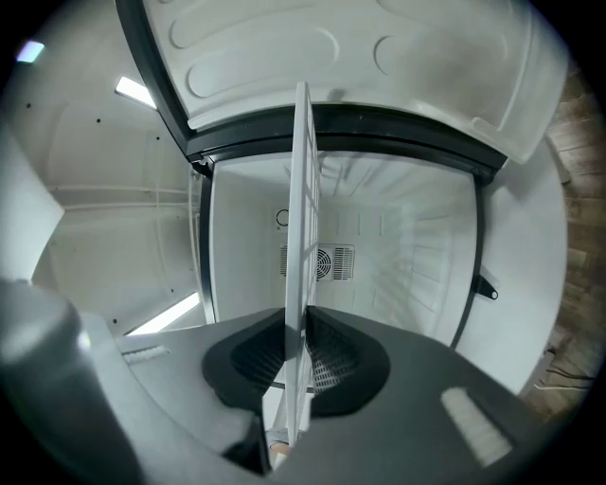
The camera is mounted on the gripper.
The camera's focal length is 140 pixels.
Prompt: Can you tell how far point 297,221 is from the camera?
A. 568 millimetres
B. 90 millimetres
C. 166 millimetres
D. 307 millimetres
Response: B

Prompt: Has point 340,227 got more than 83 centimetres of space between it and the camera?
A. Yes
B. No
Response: B

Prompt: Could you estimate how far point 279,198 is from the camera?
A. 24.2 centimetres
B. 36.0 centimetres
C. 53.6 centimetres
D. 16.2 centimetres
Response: B

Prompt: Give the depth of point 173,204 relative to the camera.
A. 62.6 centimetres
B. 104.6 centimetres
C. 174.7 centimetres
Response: C

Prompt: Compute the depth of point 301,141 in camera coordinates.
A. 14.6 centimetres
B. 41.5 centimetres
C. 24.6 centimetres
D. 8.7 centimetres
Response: D

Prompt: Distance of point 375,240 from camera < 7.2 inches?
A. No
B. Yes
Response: A

